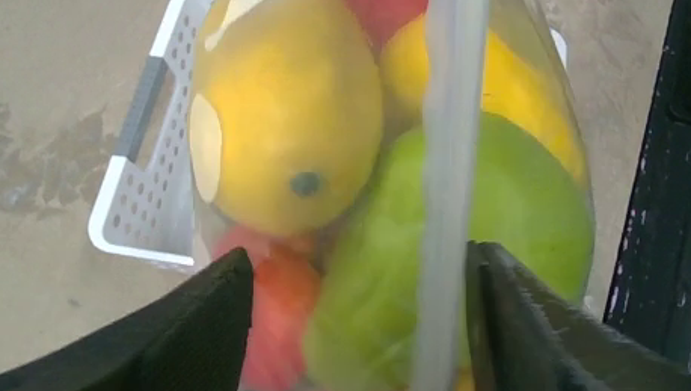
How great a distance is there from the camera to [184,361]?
10.0 cm

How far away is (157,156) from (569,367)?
0.444m

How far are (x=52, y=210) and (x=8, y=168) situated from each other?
2.27 inches

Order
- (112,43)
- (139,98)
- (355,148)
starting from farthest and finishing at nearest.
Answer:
1. (112,43)
2. (139,98)
3. (355,148)

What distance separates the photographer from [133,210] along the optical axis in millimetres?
470

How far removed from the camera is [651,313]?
45.5 cm

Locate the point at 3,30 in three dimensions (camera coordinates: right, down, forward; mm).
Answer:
(-308, -150, 602)

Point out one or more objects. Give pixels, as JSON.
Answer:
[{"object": "zipper", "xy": [451, 82]}]

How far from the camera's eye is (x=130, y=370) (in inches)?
3.24

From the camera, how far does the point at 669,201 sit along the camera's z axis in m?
0.480

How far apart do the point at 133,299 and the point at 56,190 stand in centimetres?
11.6

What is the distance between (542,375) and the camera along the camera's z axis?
89 mm

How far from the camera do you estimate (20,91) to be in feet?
1.890

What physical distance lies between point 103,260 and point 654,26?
1.629ft

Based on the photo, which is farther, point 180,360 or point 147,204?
point 147,204

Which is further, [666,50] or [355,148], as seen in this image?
[666,50]

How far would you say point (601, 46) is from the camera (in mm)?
539

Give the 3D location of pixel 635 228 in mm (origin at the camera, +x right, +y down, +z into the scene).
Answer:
(222, 25, 479)
